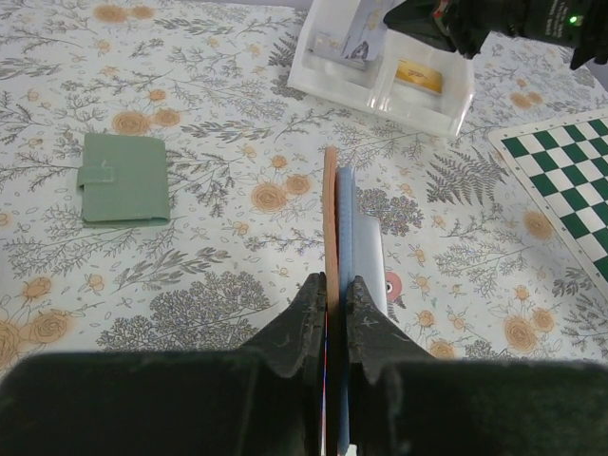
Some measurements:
Which object lies further away from the lens, point [542, 100] or point [315, 322]?
Point [542, 100] is further away.

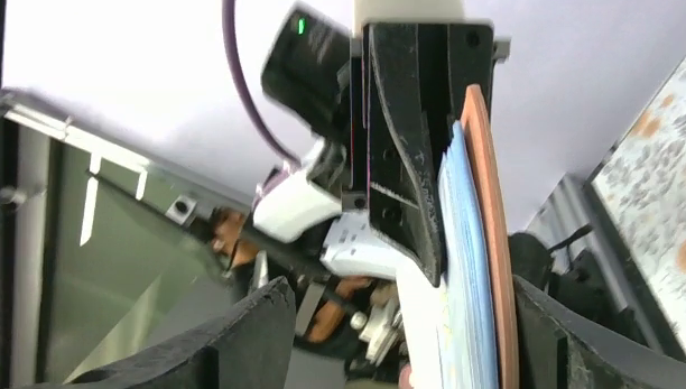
Which object lies further away from the lens, point [73, 34] or point [47, 373]?
Point [47, 373] is further away.

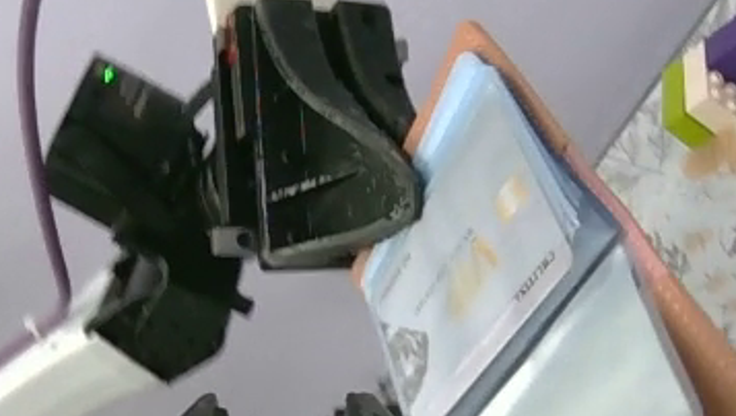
Which object lies further away from the lens, point [724, 291] or point [219, 266]?
Point [724, 291] is further away.

